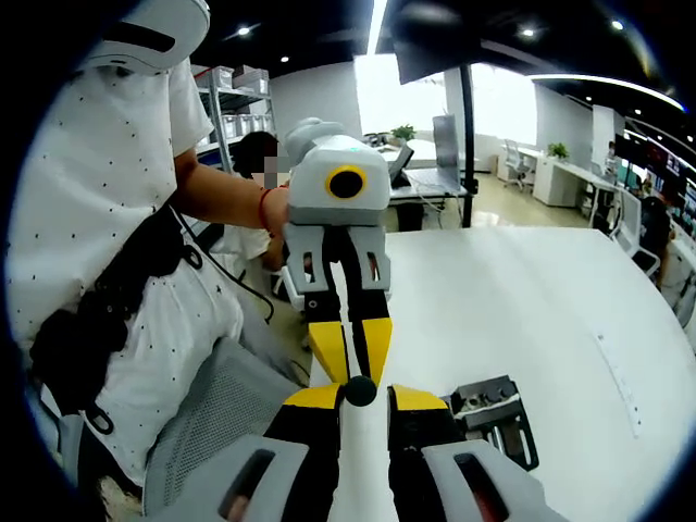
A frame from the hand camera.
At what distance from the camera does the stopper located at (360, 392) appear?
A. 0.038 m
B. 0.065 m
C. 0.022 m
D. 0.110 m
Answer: D. 0.110 m
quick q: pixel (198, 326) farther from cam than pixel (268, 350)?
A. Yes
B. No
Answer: B. No
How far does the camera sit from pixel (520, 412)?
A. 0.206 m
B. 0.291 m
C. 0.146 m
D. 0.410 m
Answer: A. 0.206 m
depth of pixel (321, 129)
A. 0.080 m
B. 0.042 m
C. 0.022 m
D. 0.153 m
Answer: D. 0.153 m
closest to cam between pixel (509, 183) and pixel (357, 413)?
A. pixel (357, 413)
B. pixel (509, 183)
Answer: A. pixel (357, 413)
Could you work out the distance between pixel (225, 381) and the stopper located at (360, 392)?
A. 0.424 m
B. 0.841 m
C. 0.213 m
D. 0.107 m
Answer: C. 0.213 m
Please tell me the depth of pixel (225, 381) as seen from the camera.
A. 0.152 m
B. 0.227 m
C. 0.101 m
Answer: B. 0.227 m
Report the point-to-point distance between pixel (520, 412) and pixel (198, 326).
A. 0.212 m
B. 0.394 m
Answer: B. 0.394 m
